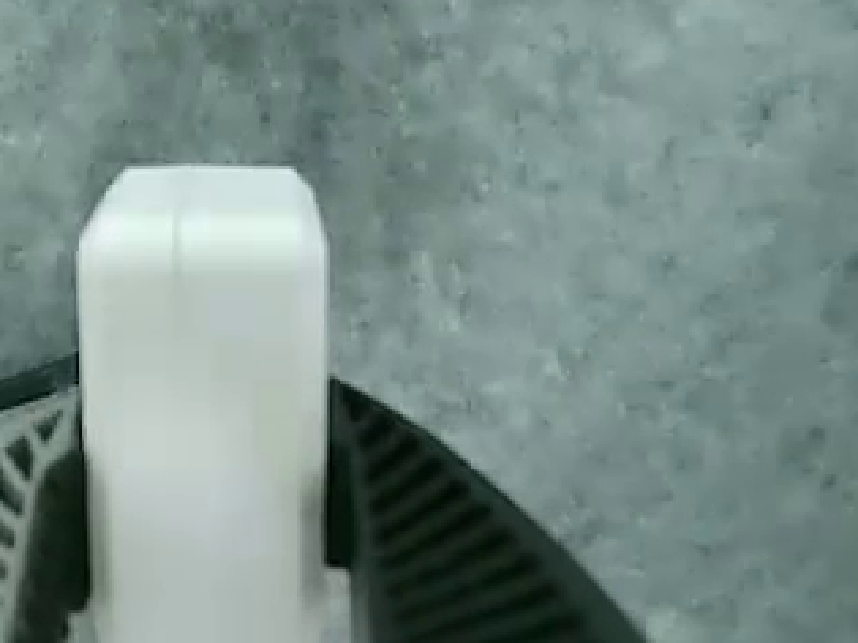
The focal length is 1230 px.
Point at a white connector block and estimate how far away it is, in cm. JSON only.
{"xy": [202, 260], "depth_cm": 10.8}
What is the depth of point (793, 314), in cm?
25.0
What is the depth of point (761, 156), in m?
0.251
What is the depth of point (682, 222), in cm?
24.6
